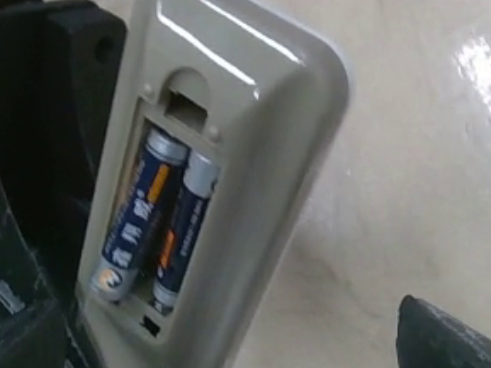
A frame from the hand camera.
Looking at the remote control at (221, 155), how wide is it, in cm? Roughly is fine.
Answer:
around 5 cm
